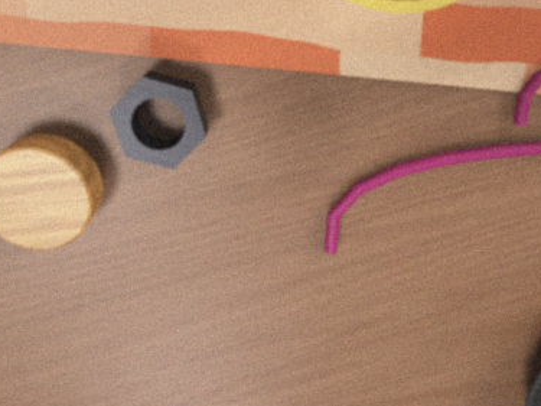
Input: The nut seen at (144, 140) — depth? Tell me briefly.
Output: Roughly 9.7 inches from the viewpoint.
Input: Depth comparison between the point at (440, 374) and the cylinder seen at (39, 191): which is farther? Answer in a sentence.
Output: The point at (440, 374) is the farther one.
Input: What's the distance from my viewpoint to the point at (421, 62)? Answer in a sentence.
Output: The point at (421, 62) sits about 9.7 inches away.
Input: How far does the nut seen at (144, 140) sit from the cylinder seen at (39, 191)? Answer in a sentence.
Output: I'd say 1.7 inches.
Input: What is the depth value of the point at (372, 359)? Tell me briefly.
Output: About 11.8 inches from the camera.
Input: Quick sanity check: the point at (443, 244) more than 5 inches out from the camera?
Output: Yes.
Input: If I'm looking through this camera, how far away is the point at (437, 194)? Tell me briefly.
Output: 10.6 inches.
